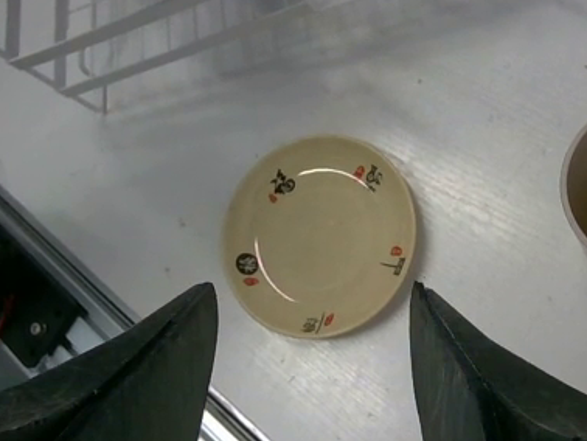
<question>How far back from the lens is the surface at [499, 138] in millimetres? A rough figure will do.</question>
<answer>425 millimetres.</answer>
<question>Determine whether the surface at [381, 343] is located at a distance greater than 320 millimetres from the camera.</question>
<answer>Yes.</answer>
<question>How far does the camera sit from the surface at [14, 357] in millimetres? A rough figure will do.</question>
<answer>549 millimetres.</answer>
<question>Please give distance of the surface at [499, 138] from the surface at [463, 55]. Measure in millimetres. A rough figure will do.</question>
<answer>73 millimetres.</answer>
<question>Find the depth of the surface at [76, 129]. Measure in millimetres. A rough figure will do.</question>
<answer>593 millimetres.</answer>
